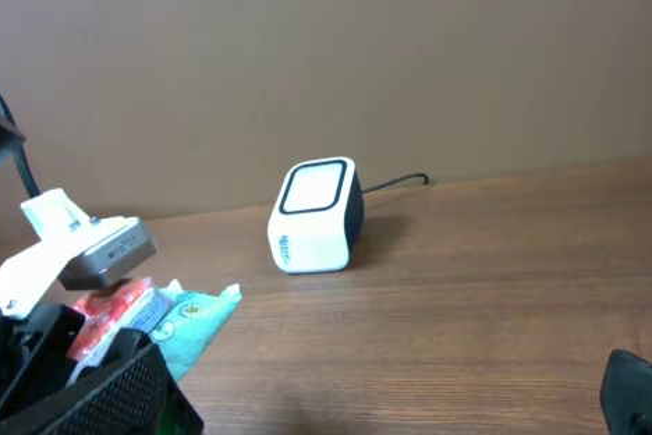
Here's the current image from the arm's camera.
<question>Current distance from fingertips to the green snack bag at (185, 331)?</question>
<answer>203 millimetres</answer>
